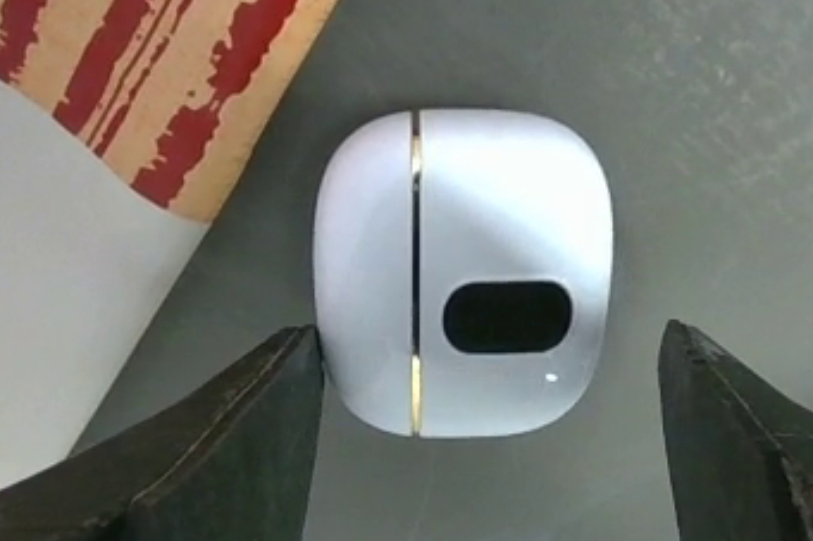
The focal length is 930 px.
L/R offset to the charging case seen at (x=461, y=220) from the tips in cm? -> left: 0.4
